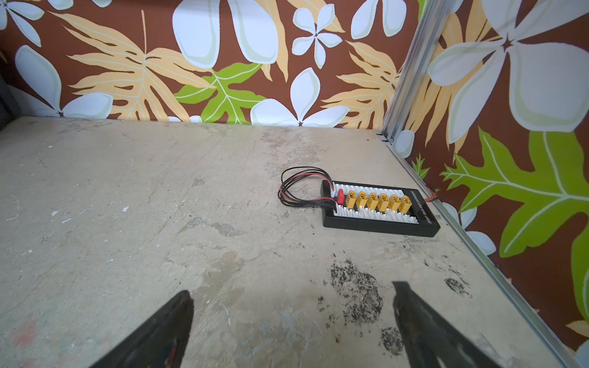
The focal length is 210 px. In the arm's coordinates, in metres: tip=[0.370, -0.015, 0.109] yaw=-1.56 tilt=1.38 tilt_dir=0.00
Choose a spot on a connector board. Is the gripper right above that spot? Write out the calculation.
Connector board: at (379, 203)
Where the gripper would land: (282, 367)
Error right in the image ≈ 0.117 m
Error up in the image ≈ 0.157 m
Image right, in the arm's axes = (cos(yaw), sin(yaw)) = (cos(-1.56), sin(-1.56)) = (0.011, -1.000)
Image up, in the arm's axes = (-sin(yaw), cos(yaw)) = (1.000, 0.011)
Move = error right * image right + error up * image up = 0.117 * (0.011, -1.000) + 0.157 * (1.000, 0.011) = (0.158, -0.115) m
Goal = tip + move = (0.370, -0.015) + (0.158, -0.115) = (0.528, -0.130) m
Length of the move = sqrt(0.158^2 + (-0.115)^2) = 0.195 m
Lined up (within 0.02 m)? 0.195 >= 0.02, so no
